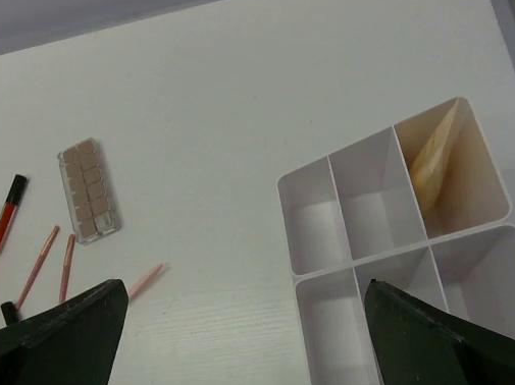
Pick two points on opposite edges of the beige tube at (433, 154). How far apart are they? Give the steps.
Real span ≈ 2.2 cm
Opposite edges: (420, 150), (448, 160)
Apparent span = √((448 - 420)² + (160 - 150)²) = 30 px
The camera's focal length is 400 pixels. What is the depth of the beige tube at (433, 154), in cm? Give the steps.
Distance = focal length × real span / apparent span = 400 × 2.2 / 30 = 29.3 cm
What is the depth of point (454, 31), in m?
0.436
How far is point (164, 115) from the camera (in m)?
0.490
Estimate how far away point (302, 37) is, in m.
0.480
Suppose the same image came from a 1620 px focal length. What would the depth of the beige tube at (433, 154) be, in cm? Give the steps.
Distance = focal length × real span / apparent span = 1620 × 2.2 / 30 = 118.8 cm
